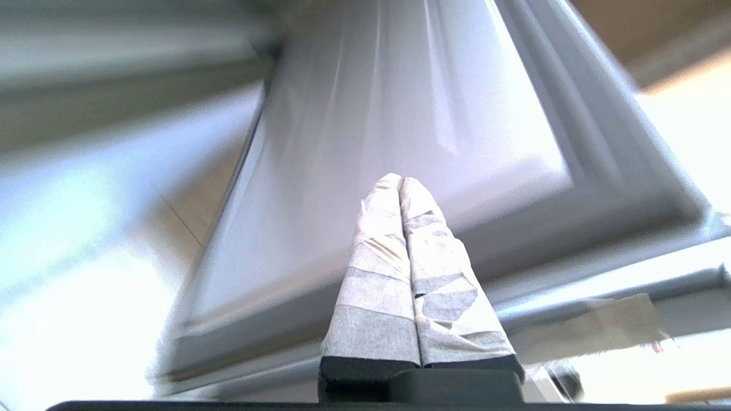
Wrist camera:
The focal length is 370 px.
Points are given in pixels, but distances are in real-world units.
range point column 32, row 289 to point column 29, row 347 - 274 mm
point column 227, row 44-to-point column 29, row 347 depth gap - 233 mm
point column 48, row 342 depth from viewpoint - 855 mm
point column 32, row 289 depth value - 685 mm
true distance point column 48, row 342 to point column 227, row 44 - 795 mm
